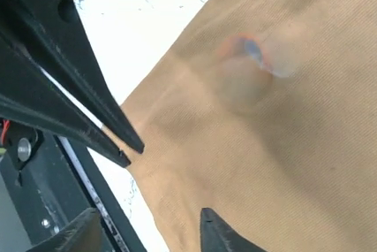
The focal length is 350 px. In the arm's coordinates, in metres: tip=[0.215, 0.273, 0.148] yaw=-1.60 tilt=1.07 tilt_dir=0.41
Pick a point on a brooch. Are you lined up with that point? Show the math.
Brooch: at (248, 63)
Spot straight below the gripper: (264, 202)
Error right in the picture ≈ -0.008 m
Error up in the picture ≈ 0.104 m
Picture right, in the arm's axes = (cos(yaw), sin(yaw)) = (cos(-1.60), sin(-1.60)) = (-0.029, -1.000)
Picture up, in the arm's axes = (-sin(yaw), cos(yaw)) = (1.000, -0.029)
Move = error right · picture right + error up · picture up = -0.008 · (-0.029, -1.000) + 0.104 · (1.000, -0.029) = (0.104, 0.005) m
New position = tip + move = (0.215, 0.273) + (0.104, 0.005) = (0.319, 0.278) m
Distance to move = √(0.104² + 0.005²) = 0.104 m
Lined up (within 0.02 m)? 0.104 ≥ 0.02, so no
